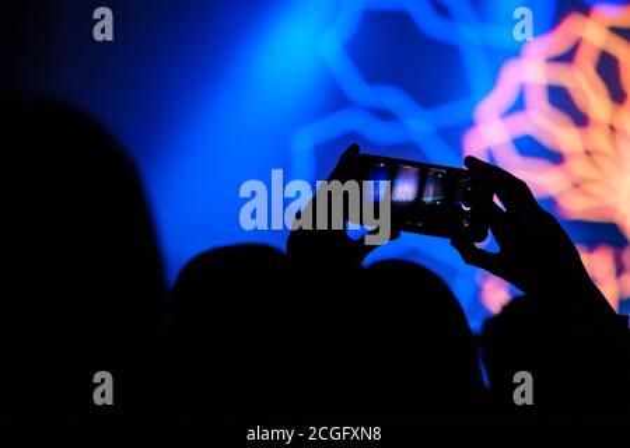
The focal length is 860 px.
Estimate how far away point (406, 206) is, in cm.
89.5
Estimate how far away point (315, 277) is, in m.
0.82
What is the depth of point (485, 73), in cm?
119.5
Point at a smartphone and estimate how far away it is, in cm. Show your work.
Position in the image: (427, 196)
Endpoints: (357, 168), (486, 220)
Size in the image = √((486 − 357)² + (220 − 168)²) = 139 px
True size ≈ 14.3 cm
Depth = focal length × true size / size in the image = 860 × 14.3 / 139 = 88.5 cm
